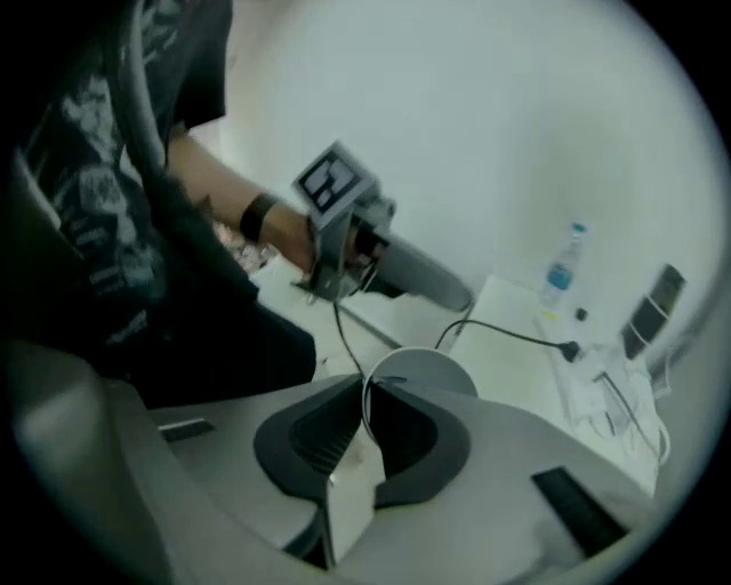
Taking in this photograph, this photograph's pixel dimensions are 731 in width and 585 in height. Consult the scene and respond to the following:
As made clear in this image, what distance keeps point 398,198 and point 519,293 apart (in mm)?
497

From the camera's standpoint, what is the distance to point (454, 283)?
124 mm

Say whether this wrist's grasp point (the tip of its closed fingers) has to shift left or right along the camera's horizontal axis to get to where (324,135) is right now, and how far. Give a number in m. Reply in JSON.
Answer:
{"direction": "left", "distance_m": 0.167}

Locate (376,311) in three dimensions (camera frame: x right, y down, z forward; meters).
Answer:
(0.056, 0.122, 1.036)

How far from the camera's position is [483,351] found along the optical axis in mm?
284

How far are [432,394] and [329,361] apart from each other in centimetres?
112.4

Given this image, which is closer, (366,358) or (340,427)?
(340,427)

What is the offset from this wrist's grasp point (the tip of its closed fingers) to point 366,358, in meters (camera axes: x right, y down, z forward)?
(0.000, 0.384, 0.976)

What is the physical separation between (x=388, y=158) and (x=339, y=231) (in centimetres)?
55.4

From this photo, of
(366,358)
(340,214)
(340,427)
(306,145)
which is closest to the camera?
(340,427)

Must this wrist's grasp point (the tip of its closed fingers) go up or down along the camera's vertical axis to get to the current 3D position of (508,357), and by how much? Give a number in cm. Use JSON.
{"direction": "down", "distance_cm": 7.3}

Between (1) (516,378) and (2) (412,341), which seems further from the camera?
(2) (412,341)

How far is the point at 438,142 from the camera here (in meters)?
0.382

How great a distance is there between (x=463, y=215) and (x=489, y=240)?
108 millimetres

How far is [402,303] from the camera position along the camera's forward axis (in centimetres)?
84.6

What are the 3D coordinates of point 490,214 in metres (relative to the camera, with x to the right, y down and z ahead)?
(0.343, -0.214, 0.396)

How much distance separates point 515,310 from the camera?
347mm

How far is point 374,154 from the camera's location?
0.533 meters

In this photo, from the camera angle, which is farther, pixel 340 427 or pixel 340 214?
pixel 340 214

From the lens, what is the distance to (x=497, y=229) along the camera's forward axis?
40.1 centimetres

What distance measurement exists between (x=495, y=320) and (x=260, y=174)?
1506 mm

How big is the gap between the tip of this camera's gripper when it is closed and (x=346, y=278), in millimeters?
93

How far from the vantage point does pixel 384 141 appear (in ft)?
1.568

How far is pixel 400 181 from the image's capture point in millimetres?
530

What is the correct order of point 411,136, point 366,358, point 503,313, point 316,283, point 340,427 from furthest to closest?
point 366,358, point 411,136, point 503,313, point 316,283, point 340,427

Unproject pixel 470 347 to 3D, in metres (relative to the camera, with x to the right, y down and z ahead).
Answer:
(0.199, 0.109, 0.296)

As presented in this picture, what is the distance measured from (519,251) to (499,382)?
14.28 inches
